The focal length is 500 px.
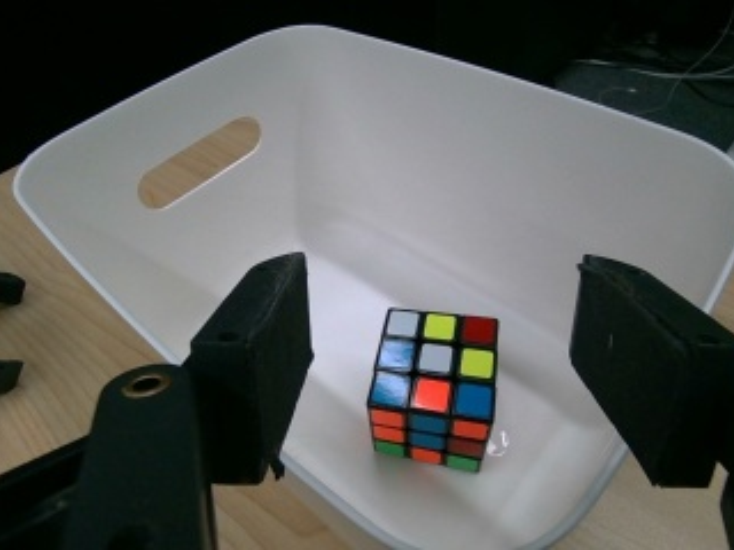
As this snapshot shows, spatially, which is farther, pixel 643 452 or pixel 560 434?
pixel 560 434

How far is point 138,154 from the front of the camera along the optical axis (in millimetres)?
262

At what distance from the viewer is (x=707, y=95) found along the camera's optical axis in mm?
1486

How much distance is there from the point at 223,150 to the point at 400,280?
0.787ft

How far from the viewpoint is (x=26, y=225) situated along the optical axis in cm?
44.2

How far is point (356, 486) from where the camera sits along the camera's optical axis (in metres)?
0.25

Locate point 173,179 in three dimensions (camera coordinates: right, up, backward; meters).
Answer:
(-0.171, 0.085, -0.454)

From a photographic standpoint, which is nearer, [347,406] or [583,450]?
[583,450]

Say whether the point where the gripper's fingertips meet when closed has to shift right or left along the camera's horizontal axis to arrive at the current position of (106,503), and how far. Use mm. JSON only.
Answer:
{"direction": "left", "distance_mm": 42}

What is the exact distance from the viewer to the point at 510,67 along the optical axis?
4.760ft

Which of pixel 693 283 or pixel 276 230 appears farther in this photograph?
pixel 276 230

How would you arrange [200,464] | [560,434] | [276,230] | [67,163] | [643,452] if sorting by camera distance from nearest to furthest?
[200,464], [643,452], [67,163], [560,434], [276,230]

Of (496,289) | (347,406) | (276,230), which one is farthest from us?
(276,230)

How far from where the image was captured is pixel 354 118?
0.31 metres

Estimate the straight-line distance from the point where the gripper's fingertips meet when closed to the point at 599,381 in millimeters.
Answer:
37

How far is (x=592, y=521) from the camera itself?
231 millimetres

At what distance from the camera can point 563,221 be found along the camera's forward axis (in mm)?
245

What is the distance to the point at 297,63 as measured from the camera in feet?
0.97

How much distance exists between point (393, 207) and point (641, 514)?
0.22m

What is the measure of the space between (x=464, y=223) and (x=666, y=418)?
23.5cm

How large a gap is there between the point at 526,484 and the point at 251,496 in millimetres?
142

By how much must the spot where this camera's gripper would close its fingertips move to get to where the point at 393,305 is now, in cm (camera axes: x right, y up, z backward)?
(0.1, -1.4, -21.4)

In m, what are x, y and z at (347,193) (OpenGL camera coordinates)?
(-0.013, 0.058, -0.357)

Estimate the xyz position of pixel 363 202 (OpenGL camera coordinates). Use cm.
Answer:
(-0.2, 5.1, -35.5)

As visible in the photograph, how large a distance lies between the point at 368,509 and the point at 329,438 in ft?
0.14

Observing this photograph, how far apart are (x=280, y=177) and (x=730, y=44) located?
1844mm

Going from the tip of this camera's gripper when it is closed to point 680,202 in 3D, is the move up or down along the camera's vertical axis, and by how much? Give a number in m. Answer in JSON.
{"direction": "up", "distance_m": 0.036}
